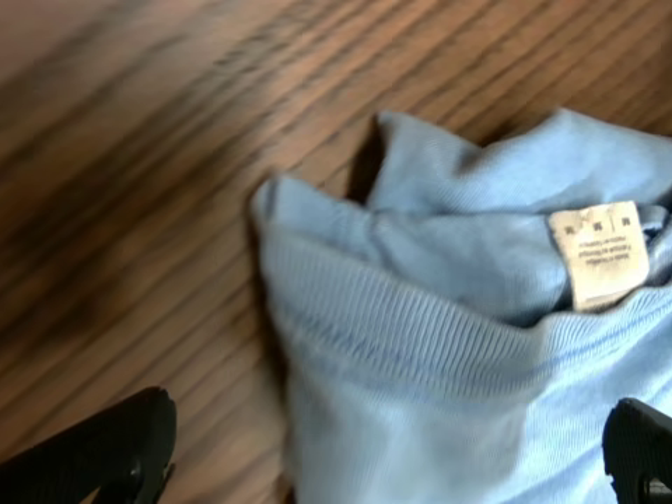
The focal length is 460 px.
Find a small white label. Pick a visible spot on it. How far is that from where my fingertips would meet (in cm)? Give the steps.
Where the fingertips would meet: at (389, 414), depth ≈ 9.5 cm
Small white label: at (598, 235), depth ≈ 12.5 cm
Ahead = object depth - fingertip depth = 12.5 - 9.5 = 3.0 cm
Right of the fingertips ≈ 5.8 cm
Down from the fingertips ≈ -3.9 cm
Distance = sqrt(ahead^2 + right^2 + down^2) = sqrt(3.0^2 + 5.8^2 + (-3.9)^2) = 7.6 cm
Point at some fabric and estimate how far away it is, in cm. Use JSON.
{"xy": [458, 380], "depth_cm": 11.6}
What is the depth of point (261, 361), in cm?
13.1
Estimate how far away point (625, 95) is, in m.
0.166
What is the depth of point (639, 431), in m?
0.084
